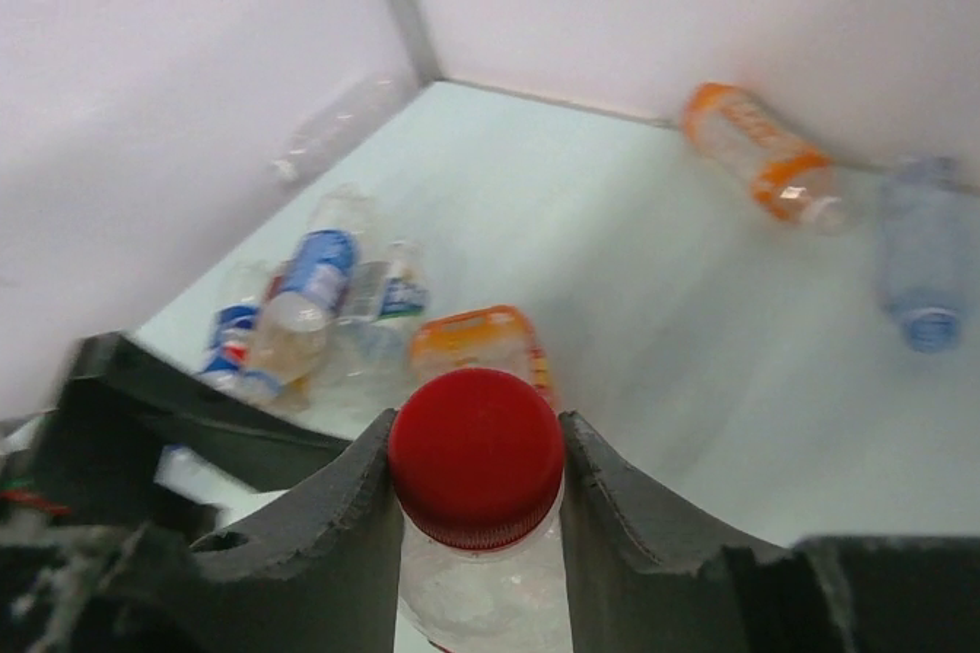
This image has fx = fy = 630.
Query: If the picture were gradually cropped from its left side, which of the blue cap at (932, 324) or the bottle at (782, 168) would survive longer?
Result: the blue cap
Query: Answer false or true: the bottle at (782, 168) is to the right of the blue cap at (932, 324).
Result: false
